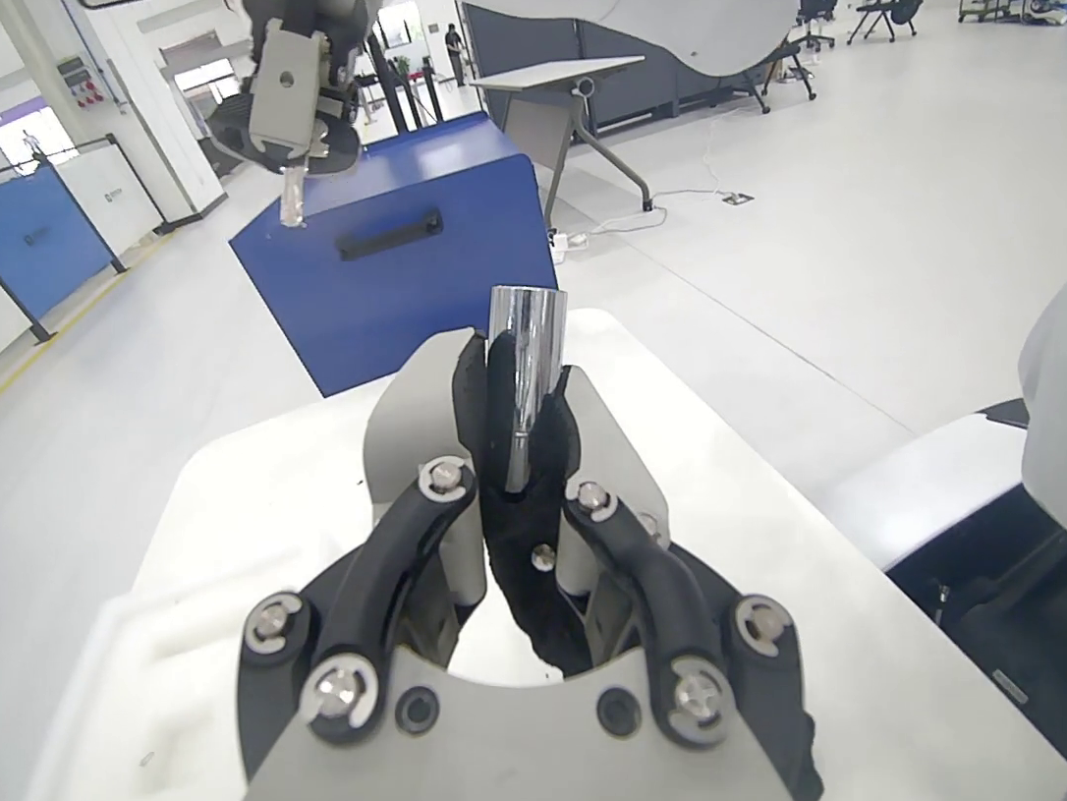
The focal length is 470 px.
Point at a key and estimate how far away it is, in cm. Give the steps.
Location: (294, 200)
Opposite edges: (290, 227), (294, 167)
Span in the image = √((294 - 290)² + (227 - 167)²) = 60 px
Physical span ≈ 2.4 cm
Distance = focal length · physical span / span in the image = 470 · 2.4 / 60 = 18.8 cm
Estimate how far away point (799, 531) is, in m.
0.341
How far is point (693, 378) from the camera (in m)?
1.437
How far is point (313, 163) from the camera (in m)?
0.196
